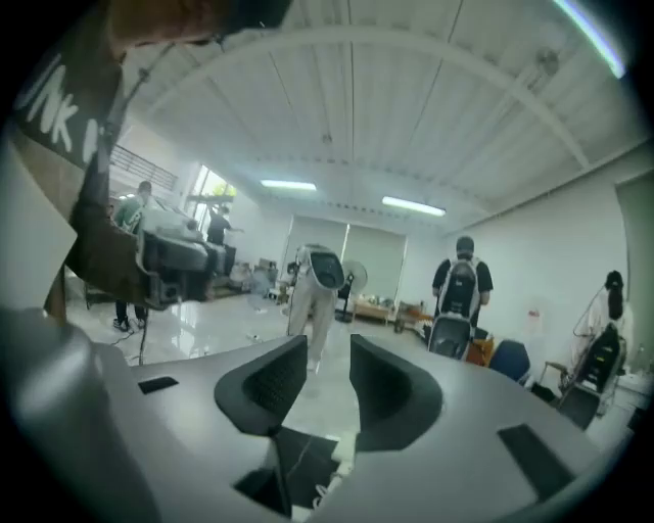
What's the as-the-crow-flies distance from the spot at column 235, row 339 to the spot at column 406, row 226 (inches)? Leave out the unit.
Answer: 184.5
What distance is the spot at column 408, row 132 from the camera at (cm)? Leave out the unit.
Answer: 140.5
